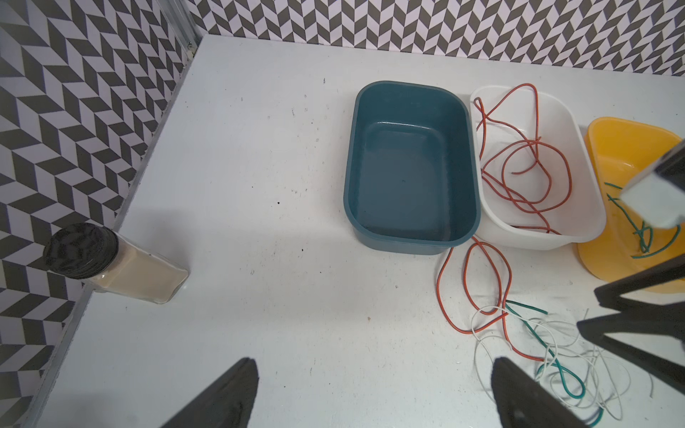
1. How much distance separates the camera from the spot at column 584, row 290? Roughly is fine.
Roughly 13 in from the viewpoint.
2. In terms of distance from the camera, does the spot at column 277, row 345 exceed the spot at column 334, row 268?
No.
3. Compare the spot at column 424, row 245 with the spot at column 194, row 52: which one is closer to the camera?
The spot at column 424, row 245.
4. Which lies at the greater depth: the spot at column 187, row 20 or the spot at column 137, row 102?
I'd go with the spot at column 187, row 20.
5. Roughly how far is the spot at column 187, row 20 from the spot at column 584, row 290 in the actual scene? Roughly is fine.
I get 33 in.
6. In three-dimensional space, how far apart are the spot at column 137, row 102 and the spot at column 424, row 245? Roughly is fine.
Estimated: 21 in.
